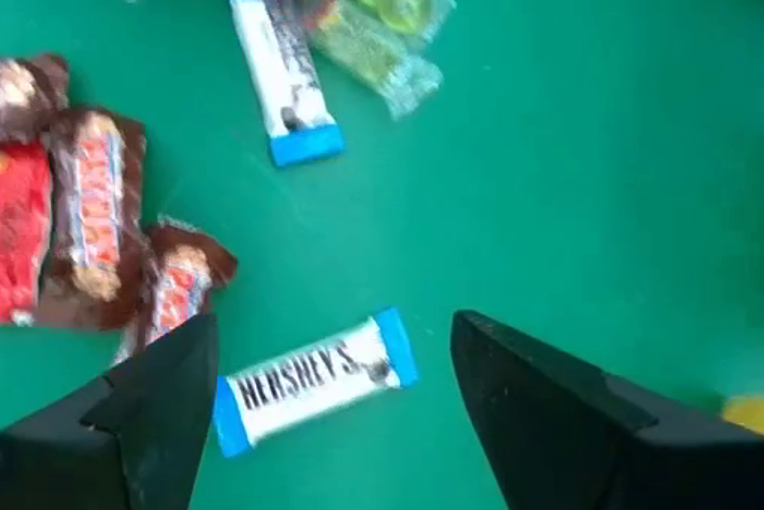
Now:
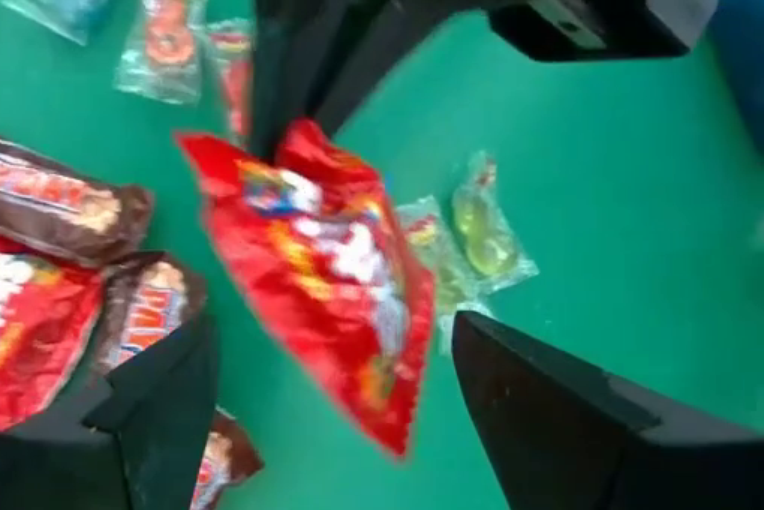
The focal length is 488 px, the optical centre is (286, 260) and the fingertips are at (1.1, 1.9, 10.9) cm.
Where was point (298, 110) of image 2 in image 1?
out of view
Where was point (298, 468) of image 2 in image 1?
[275, 261]
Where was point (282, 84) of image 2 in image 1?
out of view
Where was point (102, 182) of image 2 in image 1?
[9, 57]
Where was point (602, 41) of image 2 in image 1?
out of view
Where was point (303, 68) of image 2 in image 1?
out of view
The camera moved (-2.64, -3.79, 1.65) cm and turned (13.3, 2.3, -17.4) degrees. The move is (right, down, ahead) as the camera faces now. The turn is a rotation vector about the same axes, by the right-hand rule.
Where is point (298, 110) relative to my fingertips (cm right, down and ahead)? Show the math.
In image 1: out of view, so can't triangulate
Depth ≈ 11.7 cm
Right of the camera = (x - centre x) · depth / focal length = (298 - 286) · 11.7 / 488 = 0.3 cm
Down from the camera = (y - centre y) · depth / focal length = (110 - 260) · 11.7 / 488 = -3.6 cm
From the fingertips = (right, down, depth) - fingertips = (0.3, -3.6, 11.7) - (1.1, 1.9, 10.9) = (-0.8, -5.5, 0.8) cm
If I closed now, would that point be between the fingertips? no
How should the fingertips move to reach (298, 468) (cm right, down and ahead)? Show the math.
In image 1: (275, 261)
Lens distortion: small
With the camera's turn undone = (275, 261) rotated by (-13.3, -2.3, 17.4) degrees = (238, 368)
Shift in y = 368 - 468 = -100 px
Pixels from centre = 368 - 260 = 108 px
Depth = (focal length · move down - pixels from centre · move ahead) / shift = (488 · (-3.79) - 108 · 1.65) / (-100) = (-1849.52 - 178.2) / (-100) = -2027.72 / (-100) = 20.3 cm
Right of the camera = (x - centre x) · depth / focal length = (298 - 286) · 20.3 / 488 = 0.5 cm
Down from the camera = (y - centre y) · depth / focal length = (468 - 260) · 20.3 / 488 = 8.7 cm
From the fingertips = (right, down, depth) - fingertips = (0.5, 8.7, 20.3) - (1.1, 1.9, 10.9) = (-0.6, 6.8, 9.4) cm
If I closed now, would that point be between the fingertips? no
